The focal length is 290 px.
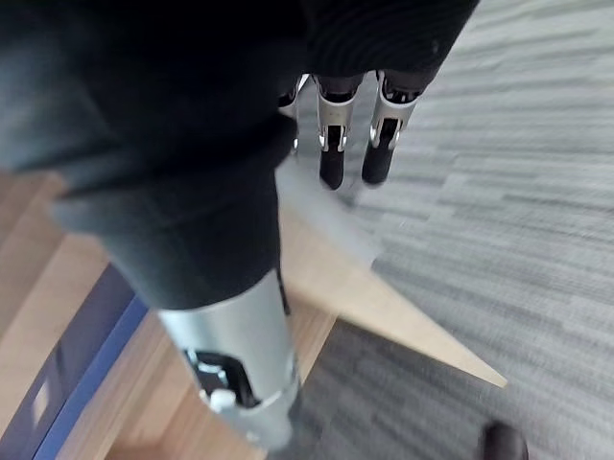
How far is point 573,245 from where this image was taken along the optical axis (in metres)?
0.607

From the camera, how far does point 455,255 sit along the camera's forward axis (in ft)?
2.382

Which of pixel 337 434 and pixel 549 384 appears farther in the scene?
pixel 337 434

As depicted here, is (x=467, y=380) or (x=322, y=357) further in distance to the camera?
(x=322, y=357)

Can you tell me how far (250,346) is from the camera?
0.070 metres

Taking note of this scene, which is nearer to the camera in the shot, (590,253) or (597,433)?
(597,433)

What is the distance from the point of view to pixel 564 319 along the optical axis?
560 millimetres

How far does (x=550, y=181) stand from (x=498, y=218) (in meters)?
0.144

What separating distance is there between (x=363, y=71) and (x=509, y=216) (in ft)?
2.661

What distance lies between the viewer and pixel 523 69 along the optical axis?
0.909 m

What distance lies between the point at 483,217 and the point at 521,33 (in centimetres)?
78.0

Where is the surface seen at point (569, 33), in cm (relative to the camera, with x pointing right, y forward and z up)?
(85.5, 89.0, 65.9)

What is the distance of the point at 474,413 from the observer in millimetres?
572

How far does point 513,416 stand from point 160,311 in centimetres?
71.4

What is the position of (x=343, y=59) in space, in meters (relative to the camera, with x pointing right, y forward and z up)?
(0.009, 0.059, 0.037)

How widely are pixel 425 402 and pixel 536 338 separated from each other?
256 millimetres

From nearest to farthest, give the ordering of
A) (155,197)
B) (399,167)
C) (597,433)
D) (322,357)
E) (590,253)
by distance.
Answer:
(155,197), (597,433), (590,253), (322,357), (399,167)

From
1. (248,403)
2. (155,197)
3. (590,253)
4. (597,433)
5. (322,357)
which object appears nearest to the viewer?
(155,197)

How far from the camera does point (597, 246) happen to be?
585 mm

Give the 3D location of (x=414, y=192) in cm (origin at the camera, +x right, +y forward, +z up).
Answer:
(35.4, 88.8, 15.0)

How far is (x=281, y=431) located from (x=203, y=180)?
86 millimetres

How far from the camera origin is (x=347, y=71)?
0.062 meters

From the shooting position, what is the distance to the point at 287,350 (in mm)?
81
